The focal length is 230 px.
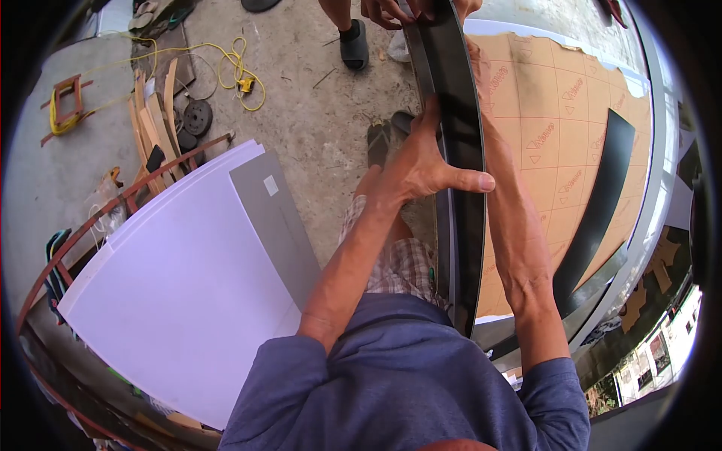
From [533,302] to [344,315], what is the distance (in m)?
0.276

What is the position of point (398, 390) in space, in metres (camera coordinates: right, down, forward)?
(0.046, 0.170, 0.203)

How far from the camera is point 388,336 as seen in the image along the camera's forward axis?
1.110 ft

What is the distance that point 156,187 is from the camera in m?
0.821

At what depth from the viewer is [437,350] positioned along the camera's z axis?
0.975ft

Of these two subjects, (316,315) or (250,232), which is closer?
(316,315)

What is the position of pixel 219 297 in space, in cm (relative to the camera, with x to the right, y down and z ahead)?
(-58.0, 27.5, 83.4)

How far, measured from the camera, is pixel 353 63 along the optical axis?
32.18 inches

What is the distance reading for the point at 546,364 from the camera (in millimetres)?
153

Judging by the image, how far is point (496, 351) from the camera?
2.018 ft

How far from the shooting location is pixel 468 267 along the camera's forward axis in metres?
0.554

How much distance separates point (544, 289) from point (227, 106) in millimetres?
1450

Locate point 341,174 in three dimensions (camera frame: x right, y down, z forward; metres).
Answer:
(-0.073, -0.301, 1.180)

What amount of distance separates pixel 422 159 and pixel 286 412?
0.301 meters

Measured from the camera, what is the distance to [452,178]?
8.68 inches

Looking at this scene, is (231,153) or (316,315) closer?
(316,315)

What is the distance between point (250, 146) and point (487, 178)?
3.759ft

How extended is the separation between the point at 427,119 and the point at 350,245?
18.8cm

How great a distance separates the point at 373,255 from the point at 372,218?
0.187ft

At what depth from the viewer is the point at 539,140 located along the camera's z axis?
295mm
